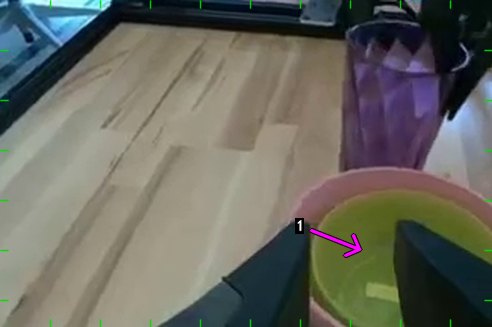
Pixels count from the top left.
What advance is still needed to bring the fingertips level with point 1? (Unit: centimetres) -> about 20.2 cm
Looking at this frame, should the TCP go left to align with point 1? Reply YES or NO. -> NO
